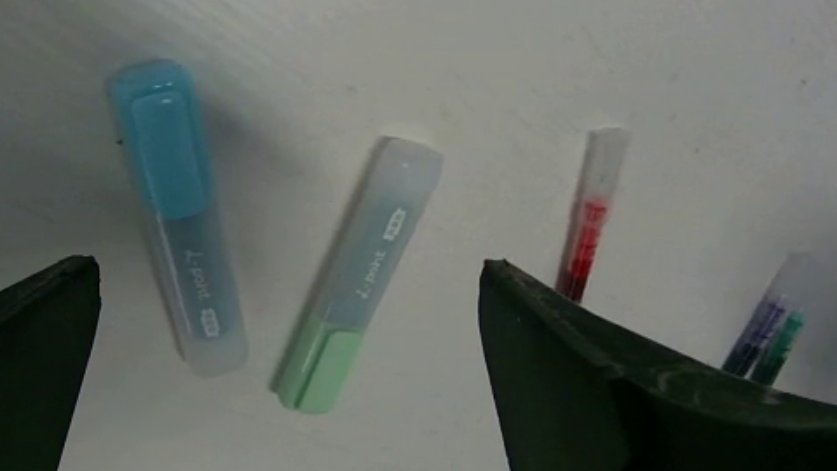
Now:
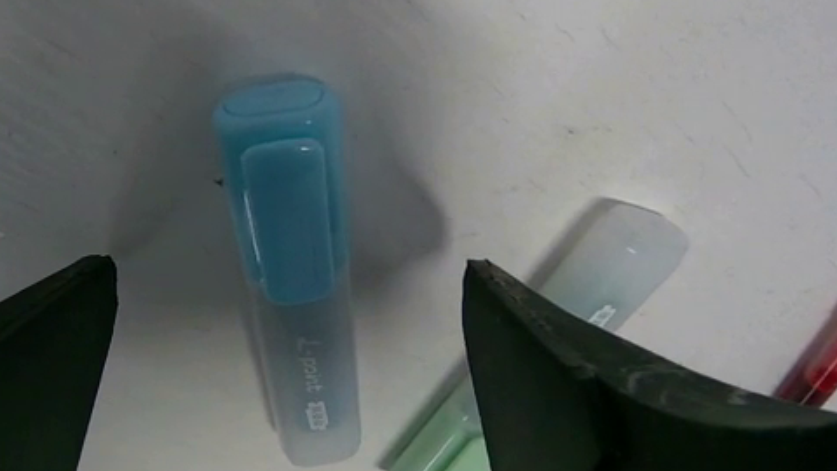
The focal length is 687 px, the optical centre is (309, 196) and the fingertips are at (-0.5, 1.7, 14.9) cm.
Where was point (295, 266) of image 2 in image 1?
[175, 186]
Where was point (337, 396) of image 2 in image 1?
[223, 304]
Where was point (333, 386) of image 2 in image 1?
[219, 294]
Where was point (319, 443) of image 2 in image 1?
[216, 351]
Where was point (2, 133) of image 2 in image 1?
out of view
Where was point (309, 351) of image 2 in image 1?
[196, 262]
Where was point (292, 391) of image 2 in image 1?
[187, 301]
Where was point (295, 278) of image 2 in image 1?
[177, 196]
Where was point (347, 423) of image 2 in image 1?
[235, 329]
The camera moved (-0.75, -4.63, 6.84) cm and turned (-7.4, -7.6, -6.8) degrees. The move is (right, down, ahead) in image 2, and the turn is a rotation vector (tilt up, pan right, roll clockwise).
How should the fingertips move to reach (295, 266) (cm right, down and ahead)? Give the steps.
In image 1: (175, 186)
Lens distortion: small
Corrected for the turn = (175, 186) rotated by (7.4, 7.6, 6.8) degrees = (274, 87)
Parallax in y = 87 − 266 = -179 px
Pixels from centre = 87 − 196 = -109 px
Depth = (focal length × move down − pixels from centre × move ahead) / parallax = (687 × (-4.63) − (-109) × 6.84) / (-179) = (-3180.81 − (-745.56)) / (-179) = -2435.25 / (-179) = 13.6 cm
Right of the camera = (x − centre x) × depth / focal length = (295 − 309) × 13.6 / 687 = -0.3 cm
Down from the camera = (y − centre y) × depth / focal length = (266 − 196) × 13.6 / 687 = 1.4 cm
Offset = (right, down, depth) − fingertips = (-0.3, 1.4, 13.6) − (-0.5, 1.7, 14.9) = (0.2, -0.3, -1.3) cm
Between the fingers? maybe
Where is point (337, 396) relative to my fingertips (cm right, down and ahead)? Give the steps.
In image 1: (223, 304)
Lens distortion: small
Corrected for the turn = (223, 304) rotated by (7.4, 7.6, 6.8) degrees = (308, 209)
Parallax in y = 209 − 396 = -187 px
Pixels from centre = 209 − 196 = 13 px
Depth = (focal length × move down − pixels from centre × move ahead) / parallax = (687 × (-4.63) − 13 × 6.84) / (-187) = (-3180.81 − 88.92) / (-187) = -3269.73 / (-187) = 17.5 cm
Right of the camera = (x − centre x) × depth / focal length = (337 − 309) × 17.5 / 687 = 0.7 cm
Down from the camera = (y − centre y) × depth / focal length = (396 − 196) × 17.5 / 687 = 5.1 cm
Offset = (right, down, depth) − fingertips = (0.7, 5.1, 17.5) − (-0.5, 1.7, 14.9) = (1.2, 3.4, 2.6) cm
Between the fingers? no
